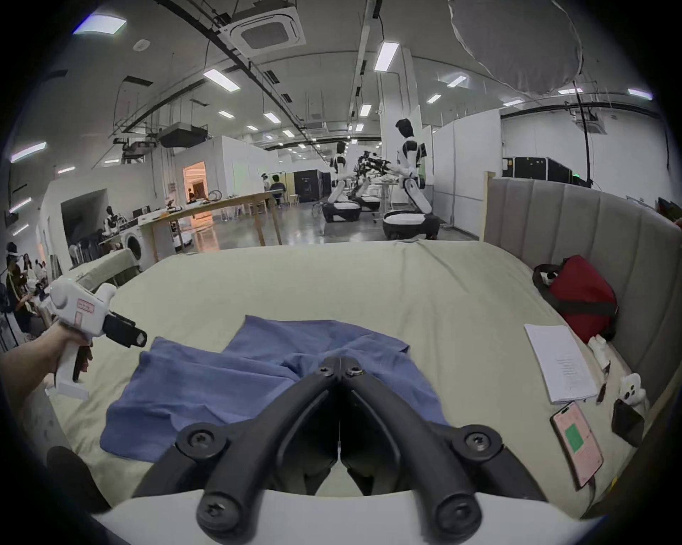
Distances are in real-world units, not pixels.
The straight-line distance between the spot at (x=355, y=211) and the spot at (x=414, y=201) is 5.1 feet.
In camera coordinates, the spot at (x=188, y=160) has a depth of 17.4 feet.
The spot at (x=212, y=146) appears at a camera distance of 17.0 feet.
